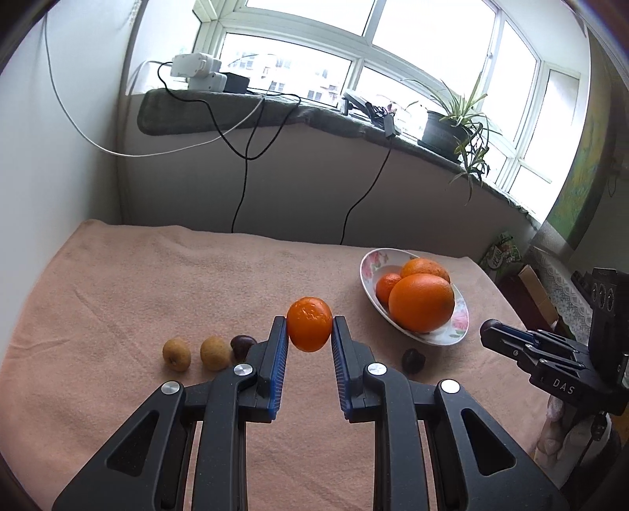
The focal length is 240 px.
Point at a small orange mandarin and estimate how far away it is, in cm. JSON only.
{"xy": [309, 323], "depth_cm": 11.0}
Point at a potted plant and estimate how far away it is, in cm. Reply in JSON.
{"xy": [444, 130], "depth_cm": 50.4}
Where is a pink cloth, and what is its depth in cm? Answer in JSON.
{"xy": [157, 283], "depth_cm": 23.0}
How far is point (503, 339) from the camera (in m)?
0.150
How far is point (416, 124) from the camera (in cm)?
112.1
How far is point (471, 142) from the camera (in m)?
0.407
